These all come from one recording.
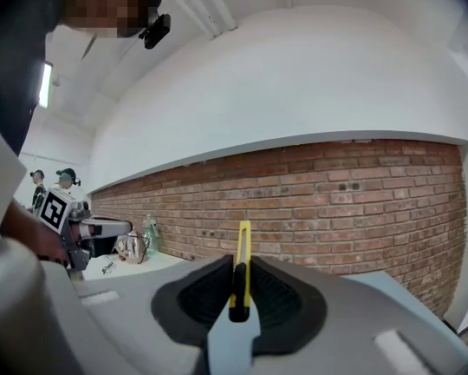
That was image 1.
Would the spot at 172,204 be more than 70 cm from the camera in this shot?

yes

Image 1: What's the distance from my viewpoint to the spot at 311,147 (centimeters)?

59.6

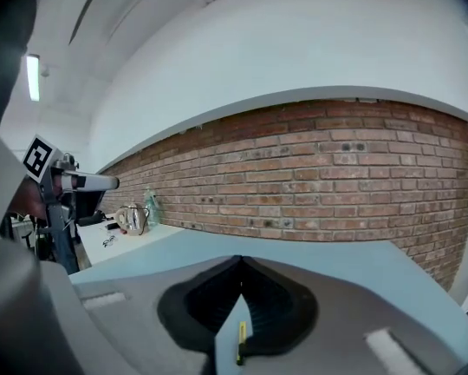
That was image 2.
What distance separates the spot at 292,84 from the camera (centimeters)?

42.7

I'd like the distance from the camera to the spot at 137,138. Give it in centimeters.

90.3

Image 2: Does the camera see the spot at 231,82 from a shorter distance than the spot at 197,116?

yes

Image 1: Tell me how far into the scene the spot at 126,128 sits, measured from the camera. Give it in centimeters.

123.9

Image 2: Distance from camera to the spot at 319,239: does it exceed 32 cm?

yes

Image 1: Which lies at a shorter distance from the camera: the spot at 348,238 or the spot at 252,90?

spot at 348,238

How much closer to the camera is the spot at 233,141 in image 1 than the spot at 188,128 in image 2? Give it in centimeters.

14.4

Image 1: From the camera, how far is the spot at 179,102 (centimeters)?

84.6

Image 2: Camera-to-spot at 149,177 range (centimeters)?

105.4

